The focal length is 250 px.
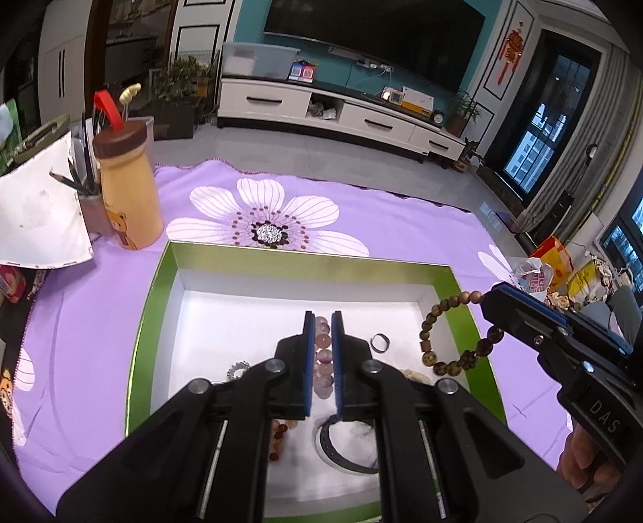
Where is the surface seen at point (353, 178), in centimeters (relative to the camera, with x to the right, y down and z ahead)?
(19.3, -45.6, 142.4)

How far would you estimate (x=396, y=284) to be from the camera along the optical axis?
9.89 inches

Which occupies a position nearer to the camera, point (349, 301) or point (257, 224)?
point (349, 301)

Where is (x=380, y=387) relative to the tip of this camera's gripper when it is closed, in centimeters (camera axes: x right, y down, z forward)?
(1.9, 0.7, -6.2)

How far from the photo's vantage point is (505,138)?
203.7cm

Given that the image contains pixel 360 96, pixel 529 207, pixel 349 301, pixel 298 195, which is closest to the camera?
pixel 349 301

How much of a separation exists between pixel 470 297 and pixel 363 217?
0.28m

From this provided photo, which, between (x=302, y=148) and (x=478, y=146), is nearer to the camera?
(x=302, y=148)

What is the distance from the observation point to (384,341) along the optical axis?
245 mm

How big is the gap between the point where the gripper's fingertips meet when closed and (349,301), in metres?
0.14

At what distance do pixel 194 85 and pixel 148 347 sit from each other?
1848 mm

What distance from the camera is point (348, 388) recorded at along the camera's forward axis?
71 mm

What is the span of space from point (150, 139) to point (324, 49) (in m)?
1.76

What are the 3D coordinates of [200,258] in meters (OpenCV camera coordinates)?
(-0.101, 0.003, 0.189)

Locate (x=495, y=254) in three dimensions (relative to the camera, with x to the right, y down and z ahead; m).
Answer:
(0.381, -0.002, 0.444)

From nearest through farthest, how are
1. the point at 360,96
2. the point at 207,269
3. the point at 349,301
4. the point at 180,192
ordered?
the point at 207,269 → the point at 349,301 → the point at 180,192 → the point at 360,96

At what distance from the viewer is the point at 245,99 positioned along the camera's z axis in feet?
4.37

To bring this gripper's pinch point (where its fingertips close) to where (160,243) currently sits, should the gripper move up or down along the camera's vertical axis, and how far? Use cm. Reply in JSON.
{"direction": "up", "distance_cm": 4.8}

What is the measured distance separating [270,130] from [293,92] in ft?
1.13

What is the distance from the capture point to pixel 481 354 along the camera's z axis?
0.12m

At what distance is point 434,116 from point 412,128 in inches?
13.56

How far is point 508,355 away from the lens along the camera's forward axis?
0.883ft

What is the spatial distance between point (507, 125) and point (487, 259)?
273.1 cm

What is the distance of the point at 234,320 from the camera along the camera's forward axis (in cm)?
21.9

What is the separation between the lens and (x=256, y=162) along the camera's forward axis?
127.4 centimetres

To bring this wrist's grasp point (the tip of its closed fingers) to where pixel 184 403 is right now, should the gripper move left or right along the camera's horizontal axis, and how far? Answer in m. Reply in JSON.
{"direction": "left", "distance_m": 0.041}

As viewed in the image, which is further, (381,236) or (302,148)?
(302,148)
